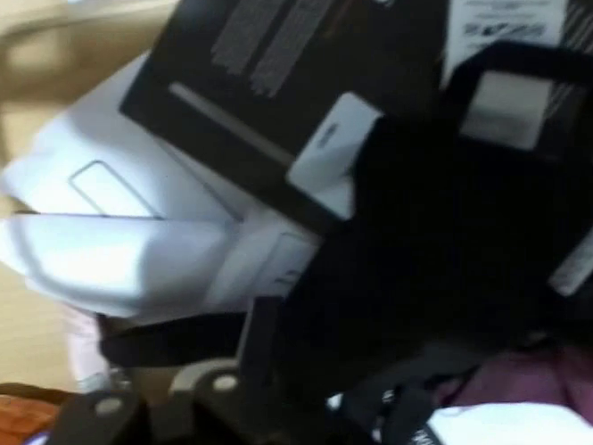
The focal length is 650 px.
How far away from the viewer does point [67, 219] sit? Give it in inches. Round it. 10 inches
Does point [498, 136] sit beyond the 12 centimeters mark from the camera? yes
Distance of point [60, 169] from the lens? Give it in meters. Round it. 0.26 meters
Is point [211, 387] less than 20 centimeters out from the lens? yes
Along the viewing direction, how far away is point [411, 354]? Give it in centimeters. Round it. 24 centimeters
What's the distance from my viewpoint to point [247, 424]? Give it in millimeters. 102 millimeters
